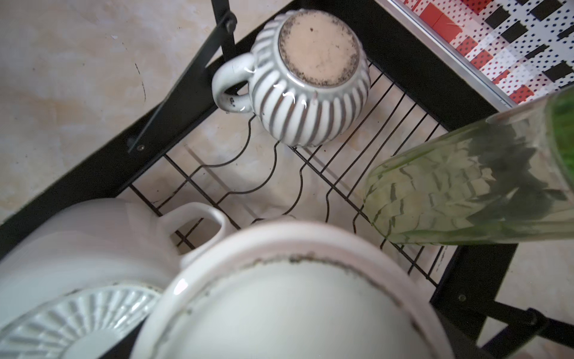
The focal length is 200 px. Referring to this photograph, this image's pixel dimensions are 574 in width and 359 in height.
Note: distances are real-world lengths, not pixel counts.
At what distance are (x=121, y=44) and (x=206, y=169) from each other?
7.13 inches

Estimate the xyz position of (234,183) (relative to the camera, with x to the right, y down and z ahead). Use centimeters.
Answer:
(-5.3, 0.6, 19.8)

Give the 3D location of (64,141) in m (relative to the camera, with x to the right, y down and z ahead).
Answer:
(-0.228, -0.033, 0.203)

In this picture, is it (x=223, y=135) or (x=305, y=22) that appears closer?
(x=305, y=22)

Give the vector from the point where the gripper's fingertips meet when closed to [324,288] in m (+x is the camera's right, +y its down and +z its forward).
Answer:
(0.009, -0.023, -0.042)

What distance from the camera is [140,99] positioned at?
0.731 feet

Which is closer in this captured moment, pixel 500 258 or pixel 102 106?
pixel 500 258

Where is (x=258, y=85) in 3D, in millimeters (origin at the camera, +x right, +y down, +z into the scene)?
(-23, -63, 151)

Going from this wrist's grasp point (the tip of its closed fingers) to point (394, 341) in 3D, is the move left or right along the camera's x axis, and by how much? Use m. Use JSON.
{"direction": "right", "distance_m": 0.025}

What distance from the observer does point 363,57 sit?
0.154m

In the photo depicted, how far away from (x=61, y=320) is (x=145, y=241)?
40 mm

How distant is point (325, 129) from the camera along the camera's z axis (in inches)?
6.31

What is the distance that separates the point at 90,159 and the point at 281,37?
0.154 meters

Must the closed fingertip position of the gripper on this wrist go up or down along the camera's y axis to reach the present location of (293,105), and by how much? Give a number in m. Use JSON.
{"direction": "up", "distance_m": 0.099}

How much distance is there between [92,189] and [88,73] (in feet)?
0.504

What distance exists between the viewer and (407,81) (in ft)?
0.760

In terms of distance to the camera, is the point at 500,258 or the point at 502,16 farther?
the point at 502,16

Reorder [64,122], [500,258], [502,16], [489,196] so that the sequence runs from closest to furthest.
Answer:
[489,196]
[500,258]
[64,122]
[502,16]

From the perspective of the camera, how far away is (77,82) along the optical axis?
0.714 ft

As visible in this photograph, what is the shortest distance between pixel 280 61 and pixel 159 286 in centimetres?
14.8

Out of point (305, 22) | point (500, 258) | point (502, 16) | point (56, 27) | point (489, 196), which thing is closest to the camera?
point (489, 196)

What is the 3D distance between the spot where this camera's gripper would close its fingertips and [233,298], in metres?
0.048

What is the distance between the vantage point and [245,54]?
0.490ft

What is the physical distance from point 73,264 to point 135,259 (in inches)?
0.87

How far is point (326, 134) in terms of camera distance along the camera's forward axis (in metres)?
0.167

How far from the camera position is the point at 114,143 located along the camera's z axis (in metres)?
0.144

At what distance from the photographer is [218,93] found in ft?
0.546
